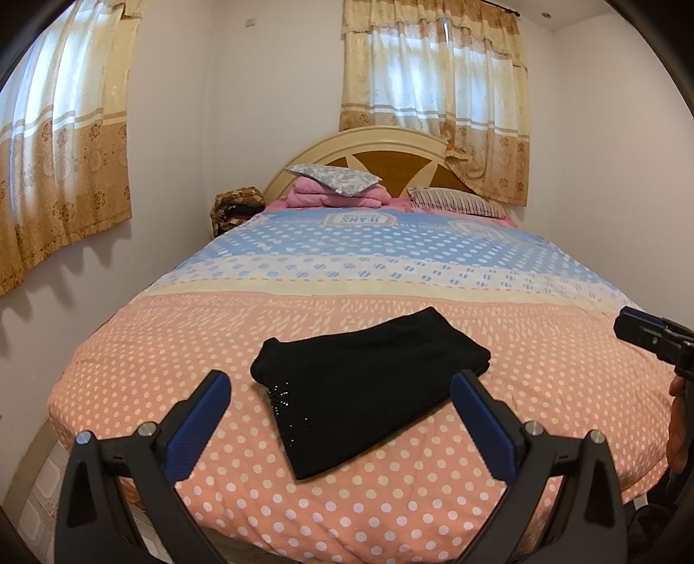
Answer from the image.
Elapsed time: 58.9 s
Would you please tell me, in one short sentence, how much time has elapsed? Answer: The elapsed time is 58.9 seconds.
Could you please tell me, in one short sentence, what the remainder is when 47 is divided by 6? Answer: The remainder is 5.
Between the bed at pixel (129, 369) and the spot at pixel (238, 208), how far is it? Answer: Around 1.51 m.
Relative to the camera, is the bed at pixel (129, 369) farther off than the spot at pixel (238, 208)? Answer: Nope.
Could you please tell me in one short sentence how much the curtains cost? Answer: I'm afraid the photo can't tell me what the curtains cost.
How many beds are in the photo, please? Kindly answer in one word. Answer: One
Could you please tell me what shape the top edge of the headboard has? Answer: A curved arch
When you look at this picture and think about how far things are from the camera, which would you say is nearer, the headboard at pixel (390, 147) or the pink folded blanket at pixel (314, 199)? Answer: The pink folded blanket.
